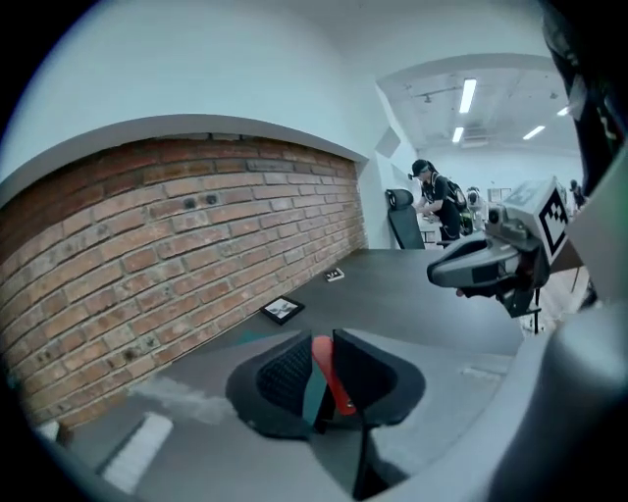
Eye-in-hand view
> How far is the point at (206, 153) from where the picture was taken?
approximately 368 mm
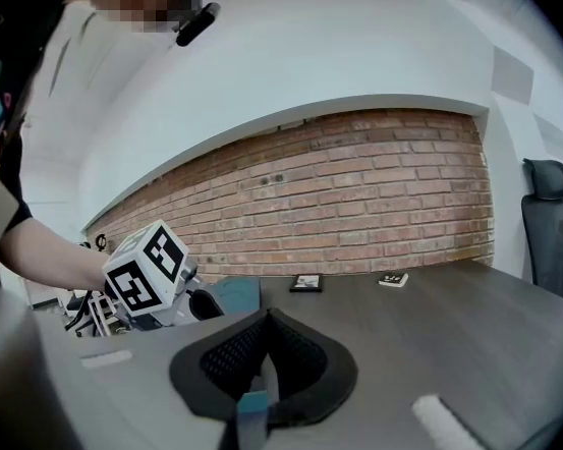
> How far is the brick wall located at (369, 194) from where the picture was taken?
approximately 557 mm
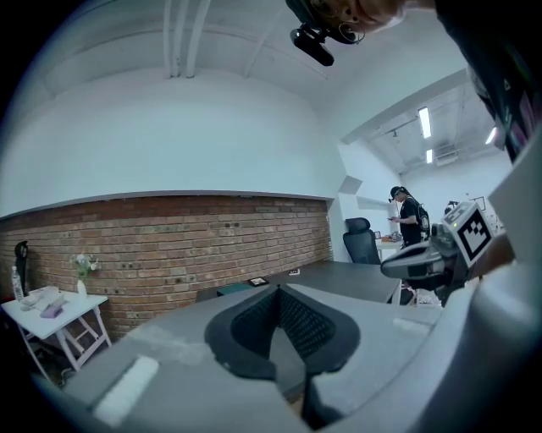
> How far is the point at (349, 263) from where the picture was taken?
approximately 966 mm
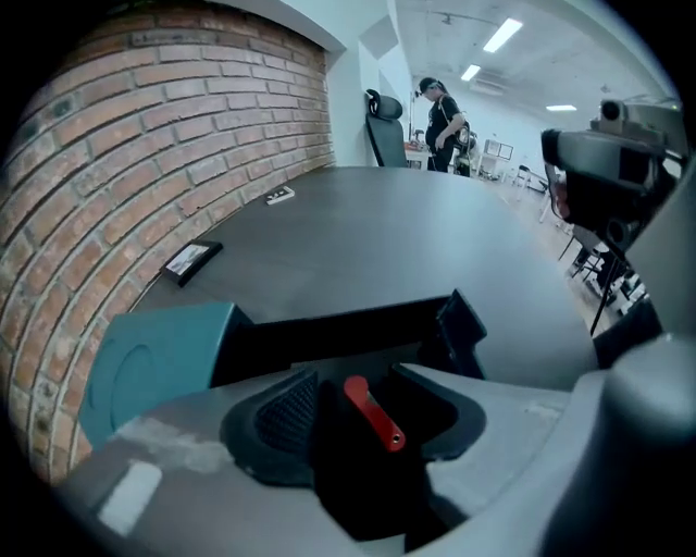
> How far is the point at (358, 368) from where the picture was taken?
approximately 132 mm
